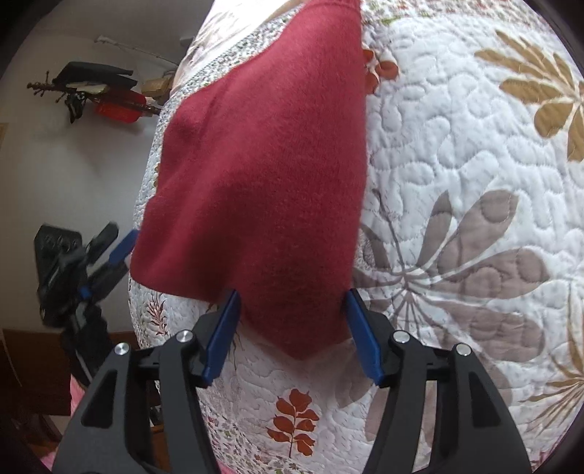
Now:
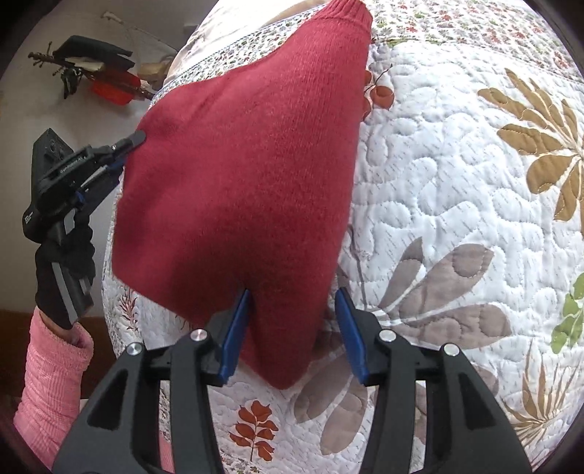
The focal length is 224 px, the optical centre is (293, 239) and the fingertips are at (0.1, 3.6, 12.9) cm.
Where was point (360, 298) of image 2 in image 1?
[396, 259]
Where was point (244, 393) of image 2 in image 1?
[281, 382]
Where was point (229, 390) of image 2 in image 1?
[264, 381]
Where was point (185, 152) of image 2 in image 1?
[203, 147]
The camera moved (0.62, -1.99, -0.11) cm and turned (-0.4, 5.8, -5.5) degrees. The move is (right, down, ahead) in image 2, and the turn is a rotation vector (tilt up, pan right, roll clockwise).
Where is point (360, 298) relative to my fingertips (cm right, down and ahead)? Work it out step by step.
In image 1: (396, 259)
Lens distortion: small
With the camera's turn undone = (396, 259) rotated by (0.4, -5.8, 5.5) degrees = (367, 265)
Disparity in y = 265 − 298 = -33 px
Pixels from centre = 265 − 239 = 26 px
Depth = (focal length × move down − pixels from centre × move ahead) ÷ disparity = (224 × (-1.99) − 26 × (-0.11)) ÷ (-33) = (-445.76 − (-2.86)) ÷ (-33) = -442.9 ÷ (-33) = 13.4 cm
Right of the camera ≈ 4.2 cm
Down from the camera ≈ 3.7 cm
From the fingertips = (right, down, depth) − fingertips = (4.2, 3.7, 13.4) − (0.1, 3.6, 12.9) = (4.1, 0.1, 0.5) cm
Would the fingertips close on that exact spot? maybe
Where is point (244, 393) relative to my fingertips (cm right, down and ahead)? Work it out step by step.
In image 1: (281, 382)
Lens distortion: too large to triangulate
Depth by eye ≈ 16.7 cm
Right of the camera ≈ -4.5 cm
Down from the camera ≈ 14.2 cm
From the fingertips = (right, down, depth) − fingertips = (-4.5, 14.2, 16.7) − (0.1, 3.6, 12.9) = (-4.6, 10.6, 3.8) cm
Would the fingertips close on that exact spot? no
